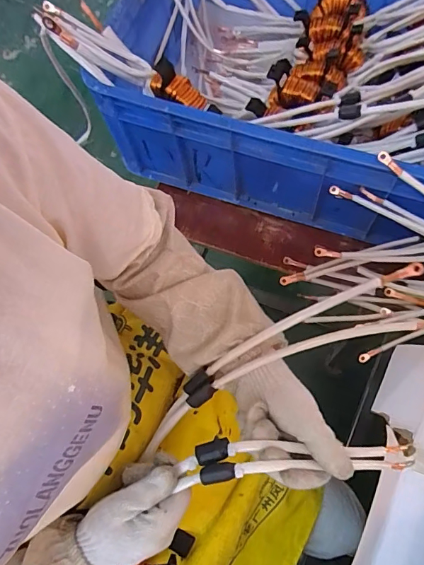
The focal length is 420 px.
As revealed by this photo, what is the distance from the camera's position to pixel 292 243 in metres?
0.720

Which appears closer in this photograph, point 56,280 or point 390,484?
point 56,280

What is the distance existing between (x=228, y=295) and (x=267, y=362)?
0.076 metres

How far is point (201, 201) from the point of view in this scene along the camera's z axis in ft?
2.516

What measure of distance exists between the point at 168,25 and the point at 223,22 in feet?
0.375

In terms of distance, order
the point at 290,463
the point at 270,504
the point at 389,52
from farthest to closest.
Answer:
1. the point at 389,52
2. the point at 270,504
3. the point at 290,463

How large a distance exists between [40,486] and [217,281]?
0.232 m

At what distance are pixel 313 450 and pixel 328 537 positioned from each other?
0.313 m

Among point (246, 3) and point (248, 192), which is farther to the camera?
point (246, 3)

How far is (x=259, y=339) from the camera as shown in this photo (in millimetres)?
397

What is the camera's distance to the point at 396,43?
0.687 meters

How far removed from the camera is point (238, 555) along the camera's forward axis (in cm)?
50.8

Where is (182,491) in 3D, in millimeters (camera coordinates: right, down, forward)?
(-26, 188, 363)

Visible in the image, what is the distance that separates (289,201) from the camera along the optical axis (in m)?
0.714

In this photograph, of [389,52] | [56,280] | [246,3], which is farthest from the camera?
[246,3]

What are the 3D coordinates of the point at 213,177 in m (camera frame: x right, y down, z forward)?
(0.004, -0.174, 0.726)

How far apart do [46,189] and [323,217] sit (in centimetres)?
54.3

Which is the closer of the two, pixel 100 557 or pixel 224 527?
pixel 100 557

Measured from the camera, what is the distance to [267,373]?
1.277 ft

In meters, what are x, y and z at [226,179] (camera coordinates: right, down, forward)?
(0.025, -0.169, 0.717)

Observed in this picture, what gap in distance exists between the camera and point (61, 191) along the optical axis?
0.265m

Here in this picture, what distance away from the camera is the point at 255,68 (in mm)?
794

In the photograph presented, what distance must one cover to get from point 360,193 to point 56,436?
50.1cm
